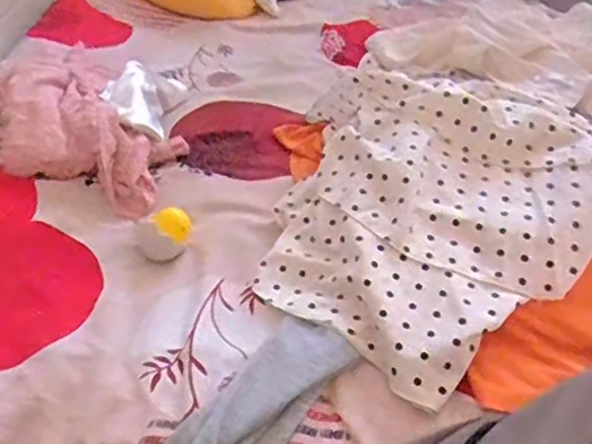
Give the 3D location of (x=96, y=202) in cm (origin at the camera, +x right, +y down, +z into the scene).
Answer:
(-26.3, -2.5, 84.2)

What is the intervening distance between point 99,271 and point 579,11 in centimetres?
97.0

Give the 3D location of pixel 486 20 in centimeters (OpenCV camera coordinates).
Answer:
(39.1, -41.4, 136.0)

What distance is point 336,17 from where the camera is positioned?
136.0cm

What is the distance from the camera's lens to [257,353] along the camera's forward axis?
0.67 meters

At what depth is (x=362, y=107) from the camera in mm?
870

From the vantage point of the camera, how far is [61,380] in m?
0.65

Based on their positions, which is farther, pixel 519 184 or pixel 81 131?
pixel 81 131

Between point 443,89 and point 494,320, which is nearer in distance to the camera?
point 494,320

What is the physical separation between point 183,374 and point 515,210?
1.329ft

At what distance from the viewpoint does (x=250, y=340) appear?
68.8cm

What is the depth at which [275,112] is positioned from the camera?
1.05m

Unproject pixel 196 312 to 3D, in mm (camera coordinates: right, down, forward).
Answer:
(-113, 102, 725)

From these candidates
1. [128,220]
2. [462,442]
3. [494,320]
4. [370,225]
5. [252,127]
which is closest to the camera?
[462,442]

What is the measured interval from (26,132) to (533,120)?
2.140ft

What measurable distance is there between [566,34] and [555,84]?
267 millimetres

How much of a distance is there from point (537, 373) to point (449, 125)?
1.040 ft

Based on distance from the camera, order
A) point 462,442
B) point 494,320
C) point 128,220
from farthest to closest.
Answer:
point 128,220, point 494,320, point 462,442

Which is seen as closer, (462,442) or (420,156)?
(462,442)

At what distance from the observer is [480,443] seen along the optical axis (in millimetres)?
577

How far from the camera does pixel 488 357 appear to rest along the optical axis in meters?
0.66

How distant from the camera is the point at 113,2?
4.213 feet

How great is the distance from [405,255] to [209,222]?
0.27 metres
